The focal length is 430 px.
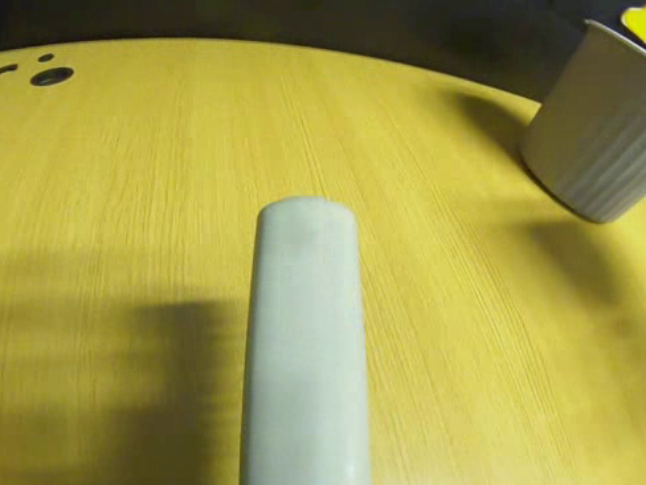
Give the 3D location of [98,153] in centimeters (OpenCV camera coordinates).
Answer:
(-20.1, -10.0, 34.1)

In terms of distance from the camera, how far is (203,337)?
0.245 meters

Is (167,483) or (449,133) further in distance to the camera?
(449,133)

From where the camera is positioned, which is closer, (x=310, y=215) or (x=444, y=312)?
(x=310, y=215)

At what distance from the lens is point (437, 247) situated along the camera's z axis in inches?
13.99

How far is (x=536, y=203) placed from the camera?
459 mm

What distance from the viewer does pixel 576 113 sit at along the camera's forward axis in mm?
410

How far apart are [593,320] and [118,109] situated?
0.542 meters

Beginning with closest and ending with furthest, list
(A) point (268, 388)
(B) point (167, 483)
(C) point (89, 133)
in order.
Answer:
(A) point (268, 388) < (B) point (167, 483) < (C) point (89, 133)

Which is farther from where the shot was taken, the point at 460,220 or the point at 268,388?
the point at 460,220

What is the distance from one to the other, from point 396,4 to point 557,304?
0.523 metres

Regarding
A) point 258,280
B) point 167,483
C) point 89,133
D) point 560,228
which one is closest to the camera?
point 258,280

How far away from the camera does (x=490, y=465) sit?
225 millimetres

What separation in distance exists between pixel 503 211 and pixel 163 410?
38.6 cm

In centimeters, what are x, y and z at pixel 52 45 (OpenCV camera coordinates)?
(-40.5, -37.2, 49.5)

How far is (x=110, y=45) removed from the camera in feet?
1.684

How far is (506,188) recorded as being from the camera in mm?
460

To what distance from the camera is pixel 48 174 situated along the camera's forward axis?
0.309 m

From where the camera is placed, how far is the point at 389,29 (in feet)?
1.941

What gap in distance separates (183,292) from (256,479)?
191mm

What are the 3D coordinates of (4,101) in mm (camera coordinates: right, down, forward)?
(-369, -212, 375)

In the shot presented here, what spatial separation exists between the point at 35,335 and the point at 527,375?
34.9 centimetres

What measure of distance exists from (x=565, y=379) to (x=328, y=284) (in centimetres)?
27.7
